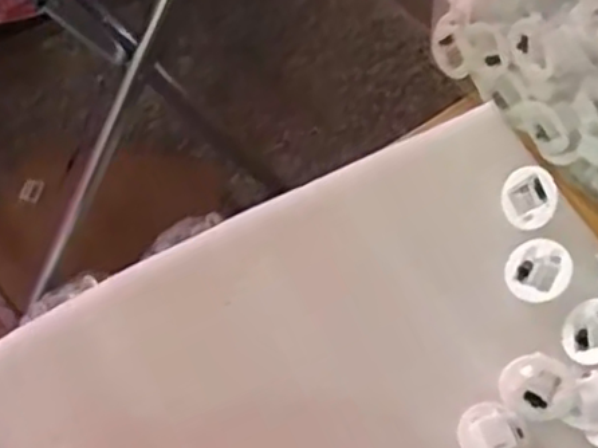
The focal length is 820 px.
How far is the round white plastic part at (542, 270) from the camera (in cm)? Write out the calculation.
Edges: (503, 271), (573, 271)
True size ≈ 3.5 cm
Size in pixels = 573 − 503 = 70 px
Distance = focal length × true size ÷ size in pixels = 820 × 3.5 ÷ 70 = 41.0 cm
